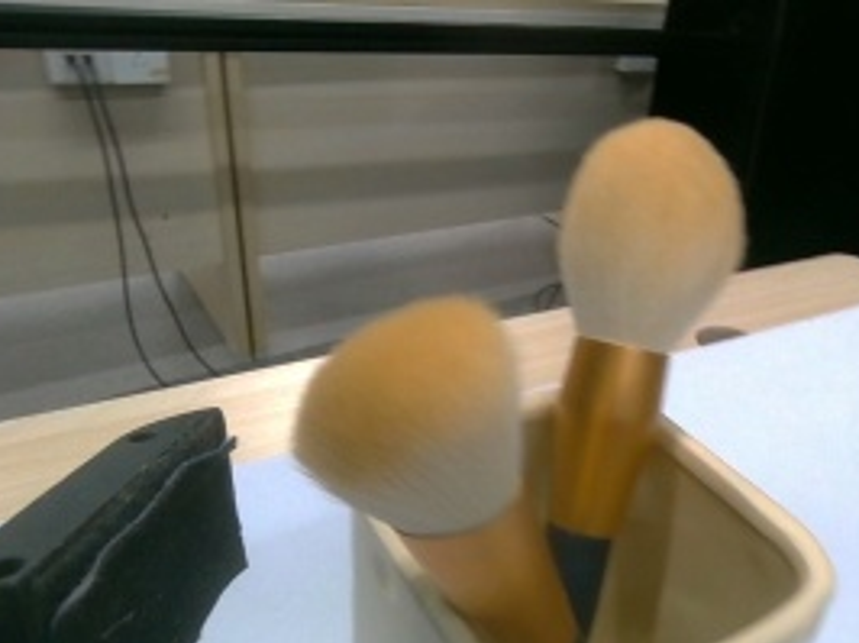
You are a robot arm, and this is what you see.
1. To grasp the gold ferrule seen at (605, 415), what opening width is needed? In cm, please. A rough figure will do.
~2 cm.
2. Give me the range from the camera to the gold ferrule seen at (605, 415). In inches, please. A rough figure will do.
~6 in.
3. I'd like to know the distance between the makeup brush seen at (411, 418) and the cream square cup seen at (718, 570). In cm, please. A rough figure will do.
~11 cm.
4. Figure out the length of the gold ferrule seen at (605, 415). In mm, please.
~44 mm.
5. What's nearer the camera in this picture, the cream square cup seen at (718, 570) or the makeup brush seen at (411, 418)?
The makeup brush.
